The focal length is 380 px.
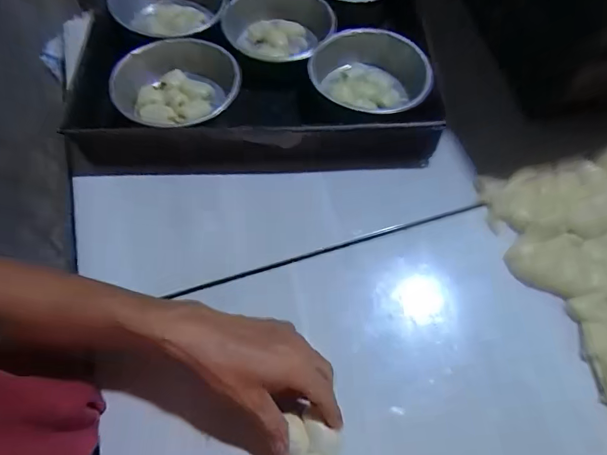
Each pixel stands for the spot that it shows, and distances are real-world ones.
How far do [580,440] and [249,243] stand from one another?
1.733 ft

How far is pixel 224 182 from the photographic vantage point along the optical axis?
1.987ft

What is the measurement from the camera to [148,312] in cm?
32.3

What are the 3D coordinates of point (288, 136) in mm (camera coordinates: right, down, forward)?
(-17, -109, 470)

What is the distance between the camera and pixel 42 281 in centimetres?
33.3

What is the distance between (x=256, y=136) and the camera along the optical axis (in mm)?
472

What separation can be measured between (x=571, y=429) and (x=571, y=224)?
8.88 inches

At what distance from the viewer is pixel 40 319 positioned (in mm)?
320

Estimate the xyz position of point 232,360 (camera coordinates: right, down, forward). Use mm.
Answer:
(-55, 104, 306)

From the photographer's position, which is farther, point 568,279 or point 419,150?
point 419,150

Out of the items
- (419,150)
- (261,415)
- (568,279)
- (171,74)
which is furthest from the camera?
(171,74)

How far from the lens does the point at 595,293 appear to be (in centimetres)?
38.9

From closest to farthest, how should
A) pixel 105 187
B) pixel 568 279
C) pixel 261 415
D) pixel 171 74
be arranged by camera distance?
pixel 261 415 → pixel 568 279 → pixel 171 74 → pixel 105 187

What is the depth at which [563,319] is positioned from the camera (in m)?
0.386

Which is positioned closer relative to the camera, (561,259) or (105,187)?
(561,259)

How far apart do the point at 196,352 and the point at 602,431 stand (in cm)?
39.2

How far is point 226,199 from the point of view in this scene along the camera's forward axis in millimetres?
629

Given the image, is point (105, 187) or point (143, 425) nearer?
point (143, 425)

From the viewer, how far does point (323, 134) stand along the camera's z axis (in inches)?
18.22

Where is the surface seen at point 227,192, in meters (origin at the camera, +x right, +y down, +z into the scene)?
(-0.116, -0.055, 0.619)

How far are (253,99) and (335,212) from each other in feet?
0.709

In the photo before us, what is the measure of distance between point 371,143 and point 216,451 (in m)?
0.386
